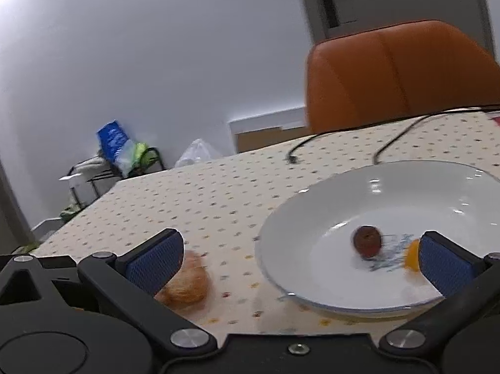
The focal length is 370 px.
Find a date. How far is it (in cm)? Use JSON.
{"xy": [368, 241], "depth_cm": 28.9}
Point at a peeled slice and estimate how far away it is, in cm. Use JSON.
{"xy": [188, 283], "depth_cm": 28.7}
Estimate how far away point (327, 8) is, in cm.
170.5
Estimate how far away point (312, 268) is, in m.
0.296
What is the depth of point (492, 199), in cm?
27.5
